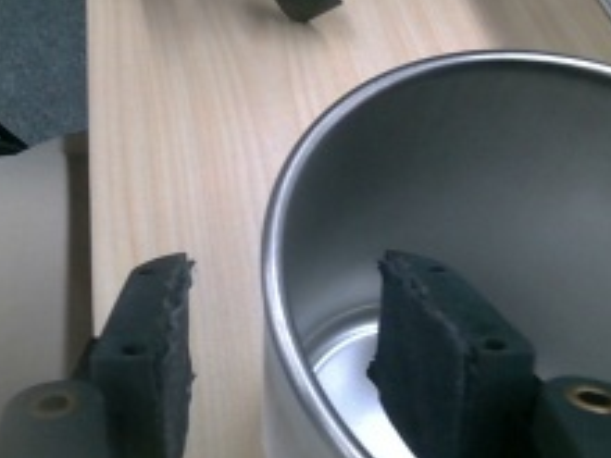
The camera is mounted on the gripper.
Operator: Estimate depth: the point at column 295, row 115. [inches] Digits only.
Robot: 9
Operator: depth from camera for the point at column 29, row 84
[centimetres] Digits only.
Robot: 109
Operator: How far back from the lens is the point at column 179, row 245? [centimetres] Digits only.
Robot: 20
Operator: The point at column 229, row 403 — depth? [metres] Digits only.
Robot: 0.17
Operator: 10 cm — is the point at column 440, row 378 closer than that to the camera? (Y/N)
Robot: Y
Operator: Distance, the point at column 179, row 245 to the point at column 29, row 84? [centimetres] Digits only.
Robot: 104
